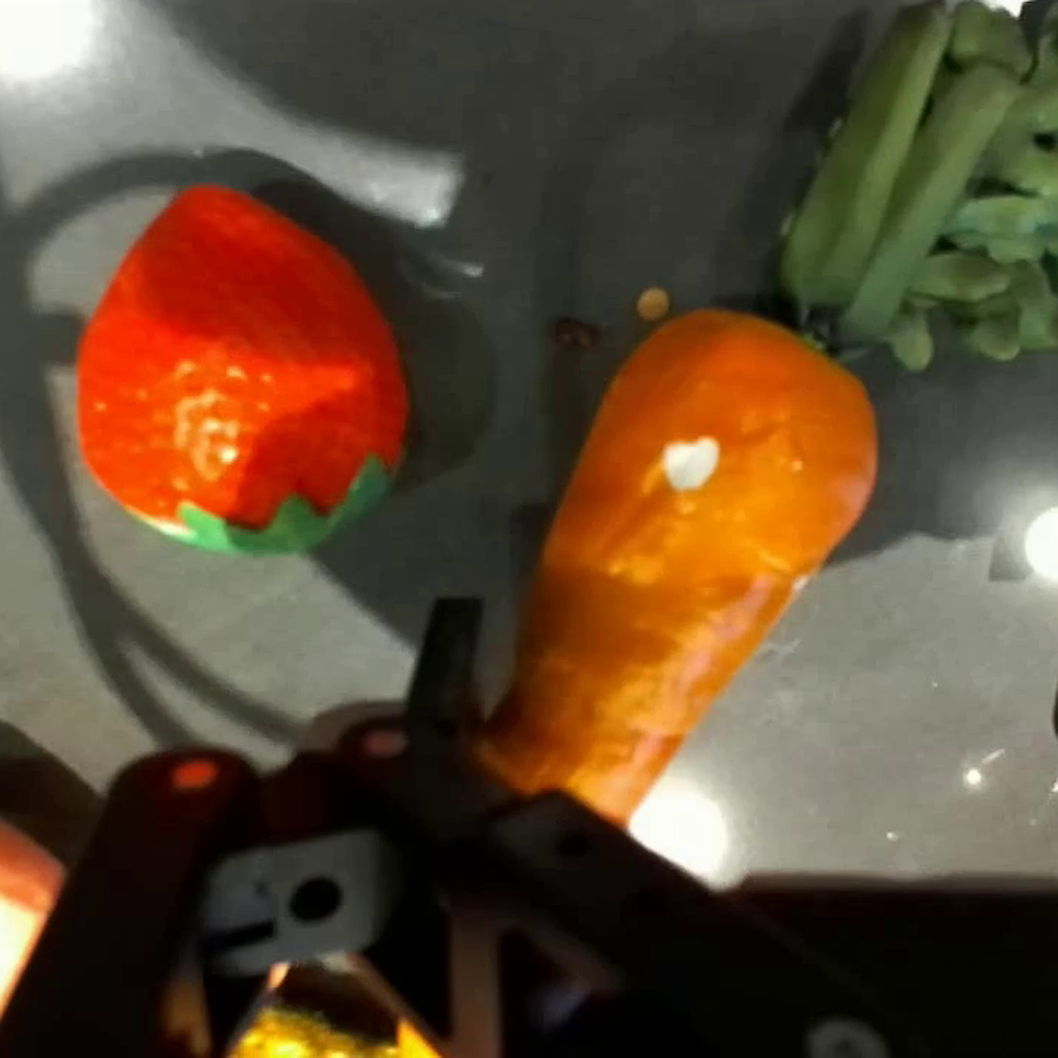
(1) If the strawberry @ x=243, y=398 tows the carrot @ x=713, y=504 behind it, which way is the pair heading in the image, left or right? Format: JSON
Solution: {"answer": "left"}
(2) If I poke the right side of the strawberry @ x=243, y=398, as seen in the image, does it move closer to the carrot? Format: JSON
Solution: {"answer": "no"}
